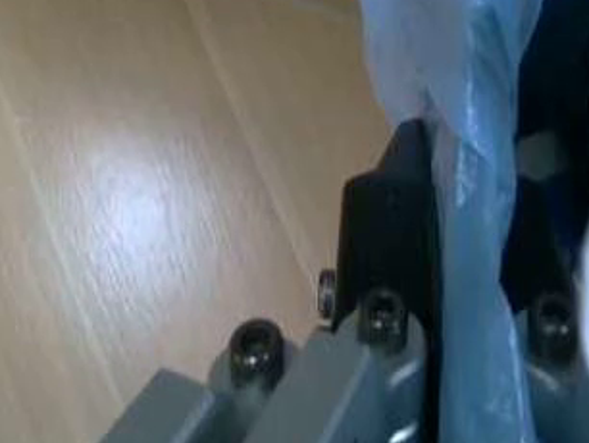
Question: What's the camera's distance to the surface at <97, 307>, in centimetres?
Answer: 46.5cm

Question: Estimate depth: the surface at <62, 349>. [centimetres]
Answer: 46.2cm

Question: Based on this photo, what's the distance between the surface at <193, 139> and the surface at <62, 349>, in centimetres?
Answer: 13.9cm

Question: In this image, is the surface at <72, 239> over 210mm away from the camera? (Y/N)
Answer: Y

